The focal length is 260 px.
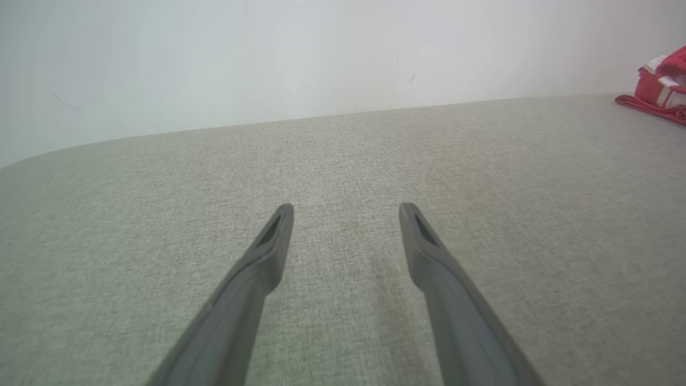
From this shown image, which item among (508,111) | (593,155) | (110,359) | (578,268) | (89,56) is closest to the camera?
(110,359)

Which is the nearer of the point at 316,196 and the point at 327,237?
the point at 327,237

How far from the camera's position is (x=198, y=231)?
16.0 centimetres

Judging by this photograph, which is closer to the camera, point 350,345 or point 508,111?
point 350,345

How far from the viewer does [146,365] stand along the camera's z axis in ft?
0.34

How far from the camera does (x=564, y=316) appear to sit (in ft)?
0.39

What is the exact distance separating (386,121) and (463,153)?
10.3 cm

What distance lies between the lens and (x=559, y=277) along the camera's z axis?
0.13 meters

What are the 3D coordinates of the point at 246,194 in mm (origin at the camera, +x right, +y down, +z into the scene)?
(-72, -7, 188)

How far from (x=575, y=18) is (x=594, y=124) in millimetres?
386

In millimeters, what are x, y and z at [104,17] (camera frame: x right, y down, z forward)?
(-352, -272, 352)

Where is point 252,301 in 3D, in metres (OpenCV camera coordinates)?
(-0.026, 0.028, 0.073)

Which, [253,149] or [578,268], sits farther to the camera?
[253,149]

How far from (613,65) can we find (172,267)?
873 mm

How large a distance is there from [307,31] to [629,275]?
48.0 cm

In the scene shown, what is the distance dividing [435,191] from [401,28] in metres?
0.39

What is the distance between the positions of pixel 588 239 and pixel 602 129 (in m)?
0.20

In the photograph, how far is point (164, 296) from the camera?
12.7cm

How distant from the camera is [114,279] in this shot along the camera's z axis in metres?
0.14

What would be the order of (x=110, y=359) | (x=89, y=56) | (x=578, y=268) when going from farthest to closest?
(x=89, y=56)
(x=578, y=268)
(x=110, y=359)

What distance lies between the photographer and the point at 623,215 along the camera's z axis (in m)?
0.16

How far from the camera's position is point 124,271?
139 millimetres

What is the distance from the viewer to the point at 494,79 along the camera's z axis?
0.52m
